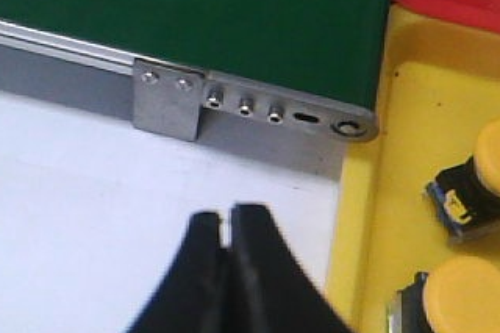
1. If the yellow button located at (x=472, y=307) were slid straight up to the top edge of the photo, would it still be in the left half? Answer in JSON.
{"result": "no"}
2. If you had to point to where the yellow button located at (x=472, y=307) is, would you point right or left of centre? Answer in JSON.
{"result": "right"}
